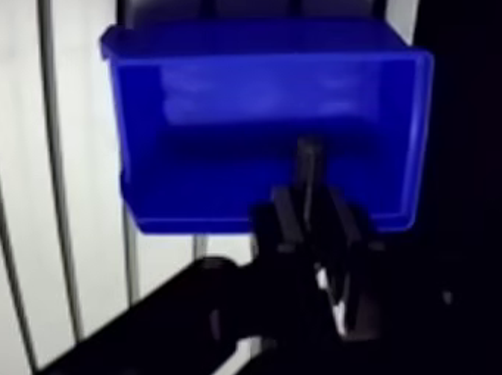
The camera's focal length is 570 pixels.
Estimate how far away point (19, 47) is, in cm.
34.0
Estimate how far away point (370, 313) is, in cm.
12.3
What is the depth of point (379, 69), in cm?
32.9
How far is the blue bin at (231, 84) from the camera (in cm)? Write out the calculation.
Physical size: about 16.9 cm
Edges: (119, 126), (426, 126)
Apparent size = 426 - 119 = 307 px
Distance = focal length * physical size / apparent size = 570 * 16.9 / 307 = 31.4 cm
